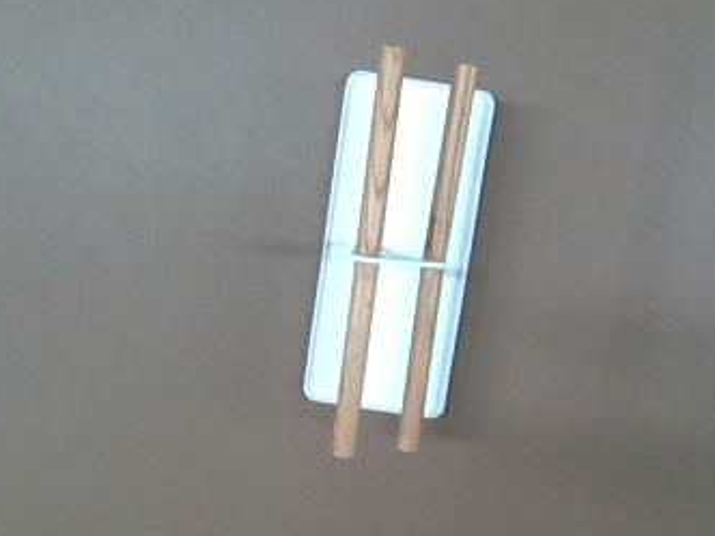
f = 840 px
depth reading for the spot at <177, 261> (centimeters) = 63.2
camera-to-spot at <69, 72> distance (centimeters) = 62.5
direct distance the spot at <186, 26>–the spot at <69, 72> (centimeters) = 9.0
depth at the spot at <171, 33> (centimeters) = 61.8
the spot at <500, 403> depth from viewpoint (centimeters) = 62.5
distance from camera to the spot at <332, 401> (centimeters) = 62.0
